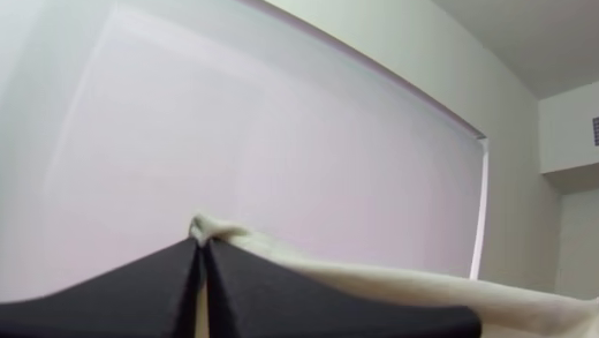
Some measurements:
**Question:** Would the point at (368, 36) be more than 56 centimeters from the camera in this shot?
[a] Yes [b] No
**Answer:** a

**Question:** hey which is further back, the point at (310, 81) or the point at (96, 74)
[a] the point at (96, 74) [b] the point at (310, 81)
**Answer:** b

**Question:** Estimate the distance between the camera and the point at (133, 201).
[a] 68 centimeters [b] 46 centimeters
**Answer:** a

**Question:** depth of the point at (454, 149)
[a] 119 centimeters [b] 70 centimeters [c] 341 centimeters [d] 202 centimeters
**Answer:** a

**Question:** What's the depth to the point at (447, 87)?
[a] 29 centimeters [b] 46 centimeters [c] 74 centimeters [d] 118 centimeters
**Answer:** d

